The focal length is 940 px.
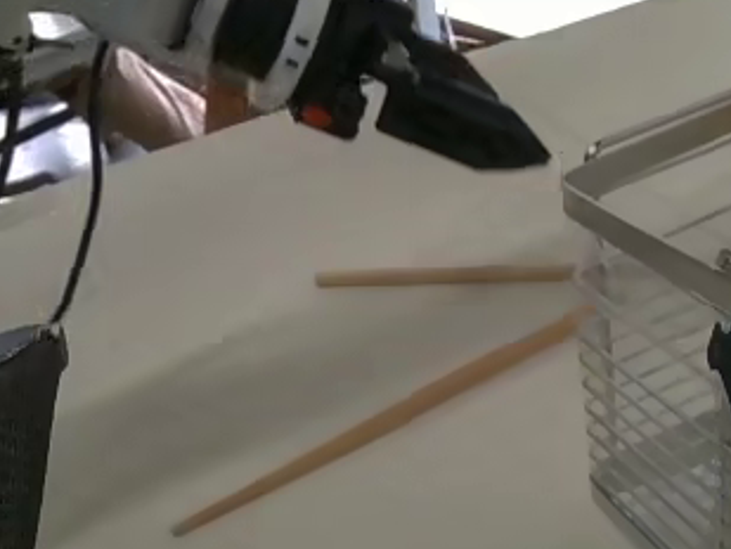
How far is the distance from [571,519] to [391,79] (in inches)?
7.31

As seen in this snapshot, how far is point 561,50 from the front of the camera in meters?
0.727

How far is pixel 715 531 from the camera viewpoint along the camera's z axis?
282mm

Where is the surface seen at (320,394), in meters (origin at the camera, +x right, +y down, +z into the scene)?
(-0.021, 0.055, 0.430)

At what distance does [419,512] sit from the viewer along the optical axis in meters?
0.360

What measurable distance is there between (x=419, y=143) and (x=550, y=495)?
158 millimetres

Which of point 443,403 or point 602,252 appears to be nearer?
point 602,252

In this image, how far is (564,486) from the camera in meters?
0.358

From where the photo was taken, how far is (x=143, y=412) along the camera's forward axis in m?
0.441

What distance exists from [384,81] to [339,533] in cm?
18.3

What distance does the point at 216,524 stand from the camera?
0.372m

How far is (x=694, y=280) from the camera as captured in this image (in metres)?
0.243

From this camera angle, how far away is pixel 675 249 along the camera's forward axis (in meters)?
0.247

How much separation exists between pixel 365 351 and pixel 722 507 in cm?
20.5

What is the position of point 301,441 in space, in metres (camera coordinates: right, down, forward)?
(-0.028, 0.073, 0.406)

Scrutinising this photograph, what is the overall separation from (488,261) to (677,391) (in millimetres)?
185

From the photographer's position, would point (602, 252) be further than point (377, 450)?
No

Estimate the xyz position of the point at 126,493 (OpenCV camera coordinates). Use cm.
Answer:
(-10.4, 9.5, 39.5)

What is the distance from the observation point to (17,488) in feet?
0.266

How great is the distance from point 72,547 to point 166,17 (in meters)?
0.217
